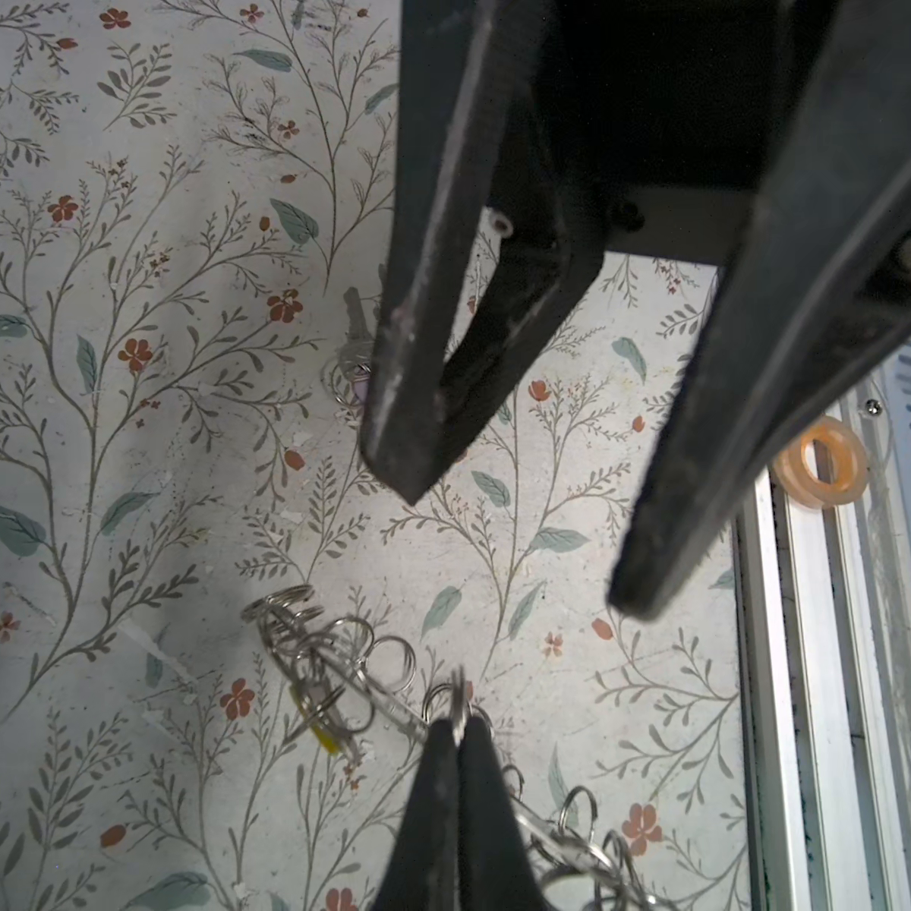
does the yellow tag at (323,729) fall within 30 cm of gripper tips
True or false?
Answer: True
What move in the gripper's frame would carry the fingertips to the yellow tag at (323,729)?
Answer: Left 5.6 cm, down 11.2 cm and forward 8.9 cm
